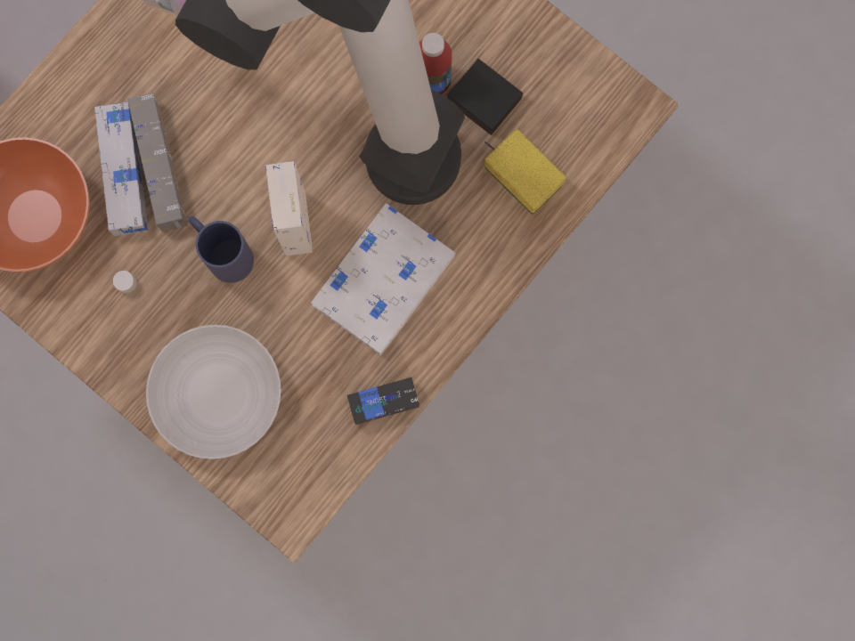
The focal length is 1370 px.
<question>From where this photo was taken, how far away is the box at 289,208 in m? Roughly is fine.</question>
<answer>The box at 289,208 sits about 1.8 meters away.</answer>
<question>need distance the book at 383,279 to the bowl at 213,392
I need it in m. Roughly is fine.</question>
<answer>Estimated: 0.3 meters.</answer>
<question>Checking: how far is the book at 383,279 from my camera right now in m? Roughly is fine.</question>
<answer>About 1.9 meters.</answer>
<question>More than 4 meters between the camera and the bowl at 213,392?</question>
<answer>no</answer>
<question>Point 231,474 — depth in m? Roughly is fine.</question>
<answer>Looks like 1.9 meters.</answer>
